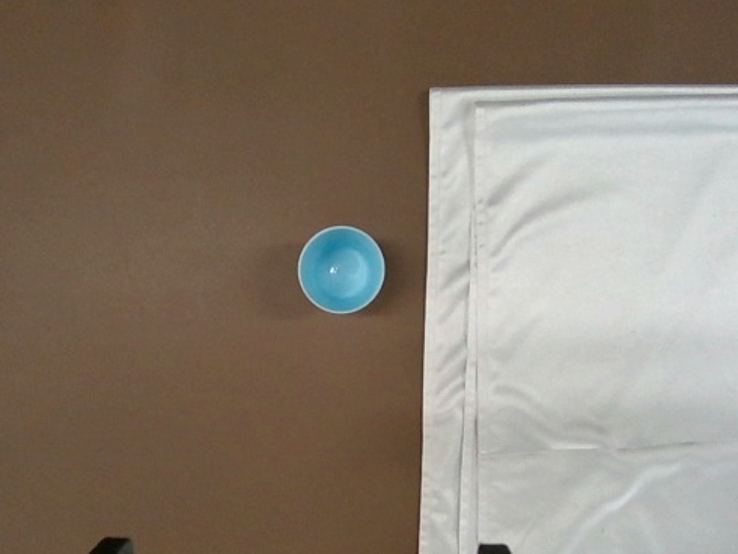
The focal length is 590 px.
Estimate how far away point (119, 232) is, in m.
0.599
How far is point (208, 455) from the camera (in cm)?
61.9
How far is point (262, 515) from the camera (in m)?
0.624
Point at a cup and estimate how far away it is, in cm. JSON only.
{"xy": [341, 270], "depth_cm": 59.5}
